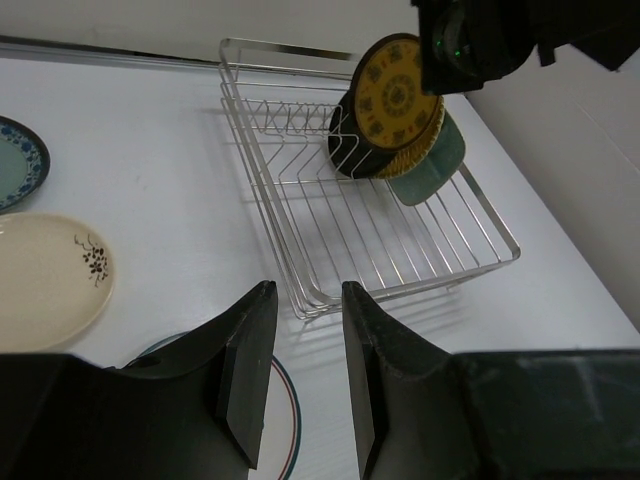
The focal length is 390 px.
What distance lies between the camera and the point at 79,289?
389mm

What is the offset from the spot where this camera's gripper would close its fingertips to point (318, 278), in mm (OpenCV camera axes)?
(0, 26, 352)

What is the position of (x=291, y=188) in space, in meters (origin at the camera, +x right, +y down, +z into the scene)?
(-0.046, -0.083, 0.570)

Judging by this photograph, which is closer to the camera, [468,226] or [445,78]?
[445,78]

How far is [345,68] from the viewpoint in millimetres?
792

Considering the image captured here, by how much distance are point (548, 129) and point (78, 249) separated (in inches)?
34.64

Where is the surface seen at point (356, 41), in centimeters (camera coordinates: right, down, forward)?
(6.5, -39.4, 75.1)

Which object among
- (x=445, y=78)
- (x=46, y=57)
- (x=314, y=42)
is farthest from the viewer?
(x=314, y=42)

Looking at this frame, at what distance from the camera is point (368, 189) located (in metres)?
0.63

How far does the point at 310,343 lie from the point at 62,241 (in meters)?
0.29

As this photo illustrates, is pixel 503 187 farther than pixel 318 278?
Yes

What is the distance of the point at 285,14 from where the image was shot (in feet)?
2.14

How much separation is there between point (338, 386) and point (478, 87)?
342 millimetres

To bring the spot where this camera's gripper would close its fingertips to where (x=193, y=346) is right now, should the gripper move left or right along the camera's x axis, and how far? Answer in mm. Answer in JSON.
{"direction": "left", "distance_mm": 22}

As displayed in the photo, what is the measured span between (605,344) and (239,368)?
737mm

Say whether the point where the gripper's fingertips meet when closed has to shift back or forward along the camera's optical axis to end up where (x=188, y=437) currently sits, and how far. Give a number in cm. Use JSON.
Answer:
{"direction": "back", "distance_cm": 8.9}

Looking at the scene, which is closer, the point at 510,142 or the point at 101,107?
the point at 101,107

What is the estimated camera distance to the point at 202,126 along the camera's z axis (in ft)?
1.88

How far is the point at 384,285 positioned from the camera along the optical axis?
0.53 metres

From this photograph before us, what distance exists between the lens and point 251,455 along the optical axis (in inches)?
4.07

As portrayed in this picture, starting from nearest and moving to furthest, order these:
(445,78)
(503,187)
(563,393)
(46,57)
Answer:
(563,393) < (445,78) < (46,57) < (503,187)

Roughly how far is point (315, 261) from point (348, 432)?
8.18 inches

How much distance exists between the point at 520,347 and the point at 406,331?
55.2 cm

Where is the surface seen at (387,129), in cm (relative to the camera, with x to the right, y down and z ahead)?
(8.8, -15.8, 53.3)

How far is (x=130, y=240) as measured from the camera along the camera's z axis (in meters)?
0.44

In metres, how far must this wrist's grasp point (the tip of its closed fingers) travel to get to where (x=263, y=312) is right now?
0.03

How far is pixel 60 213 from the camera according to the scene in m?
0.42
